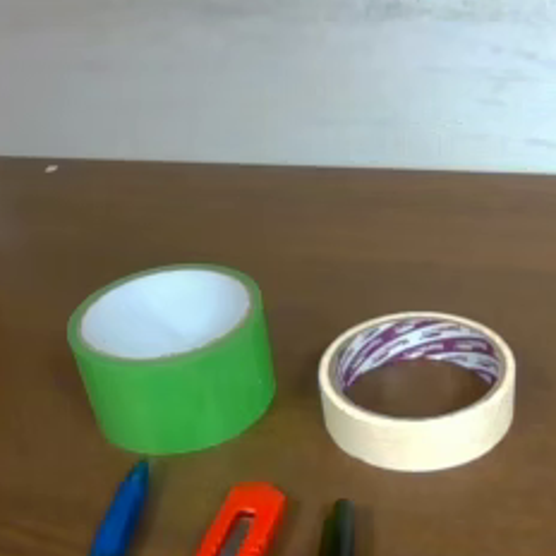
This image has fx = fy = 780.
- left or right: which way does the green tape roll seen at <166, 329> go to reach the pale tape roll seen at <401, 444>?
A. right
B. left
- A.
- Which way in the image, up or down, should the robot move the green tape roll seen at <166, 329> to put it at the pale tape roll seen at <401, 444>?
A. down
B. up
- A.
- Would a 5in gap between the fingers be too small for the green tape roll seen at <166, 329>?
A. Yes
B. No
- B.
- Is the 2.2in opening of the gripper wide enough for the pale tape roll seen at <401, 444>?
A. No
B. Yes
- A.
